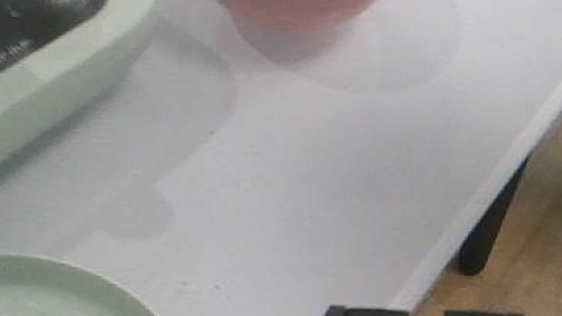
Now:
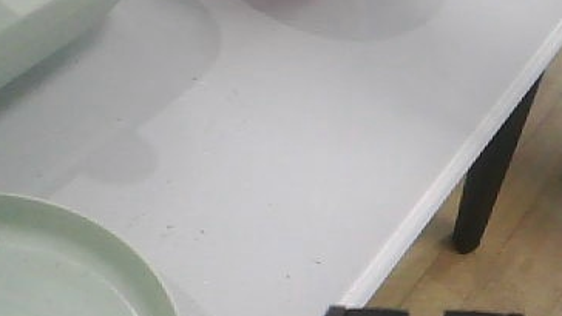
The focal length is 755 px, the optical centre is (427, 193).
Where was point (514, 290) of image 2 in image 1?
[521, 314]
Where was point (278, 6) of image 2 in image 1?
[293, 57]
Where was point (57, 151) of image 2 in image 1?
[77, 207]
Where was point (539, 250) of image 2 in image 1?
[546, 274]
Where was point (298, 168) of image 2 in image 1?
[312, 223]
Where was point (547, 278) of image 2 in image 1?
[553, 302]
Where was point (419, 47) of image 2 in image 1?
[430, 97]
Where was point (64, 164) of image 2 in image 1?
[83, 220]
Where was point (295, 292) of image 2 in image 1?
out of view
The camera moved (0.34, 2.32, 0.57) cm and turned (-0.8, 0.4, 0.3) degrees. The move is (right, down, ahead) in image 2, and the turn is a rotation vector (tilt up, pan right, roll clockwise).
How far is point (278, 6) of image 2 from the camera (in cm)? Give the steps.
Match in image 1: (293, 57)
Lens distortion: small
Corrected for the turn = (293, 57) rotated by (0.8, -0.4, -0.3) degrees = (286, 47)
Disparity in y = 47 - 6 = 41 px
Pixels from centre = 47 - 193 = -146 px
Depth = (focal length · move down - pixels from centre · move ahead) / disparity = (755 · 2.32 - (-146) · 0.57) / 41 = (1751.6 - (-83.22)) / 41 = 1834.82 / 41 = 44.8 cm
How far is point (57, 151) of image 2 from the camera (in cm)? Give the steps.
Match in image 1: (77, 207)
Lens distortion: small
Corrected for the turn = (77, 207) rotated by (0.8, -0.4, -0.3) degrees = (71, 198)
Disparity in y = 198 - 151 = 47 px
Pixels from centre = 198 - 193 = 5 px
Depth = (focal length · move down - pixels from centre · move ahead) / disparity = (755 · 2.32 - 5 · 0.57) / 47 = (1751.6 - 2.85) / 47 = 1748.75 / 47 = 37.2 cm
